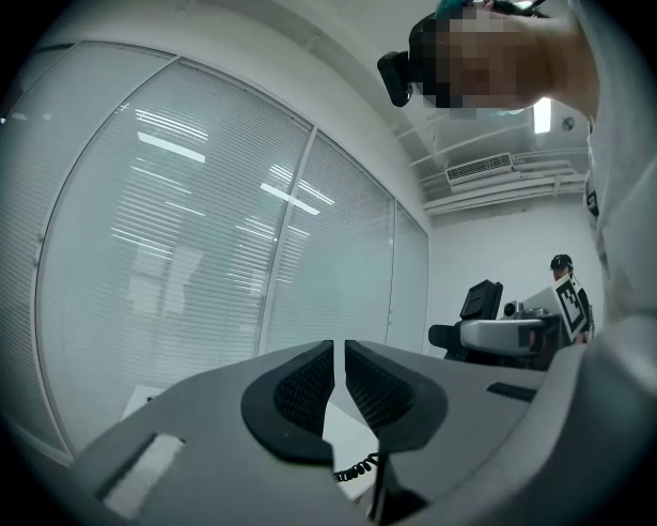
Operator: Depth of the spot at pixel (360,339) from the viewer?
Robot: It's 111.2 cm away.
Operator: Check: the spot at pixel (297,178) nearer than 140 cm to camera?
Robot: Yes.
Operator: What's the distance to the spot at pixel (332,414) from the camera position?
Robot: 52.2 cm or so.
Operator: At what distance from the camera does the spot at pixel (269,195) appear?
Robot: That's 77.4 cm.
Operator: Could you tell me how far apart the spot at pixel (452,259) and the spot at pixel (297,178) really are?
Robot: Estimated: 234.2 cm.
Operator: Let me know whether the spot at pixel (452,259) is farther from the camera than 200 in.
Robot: No.
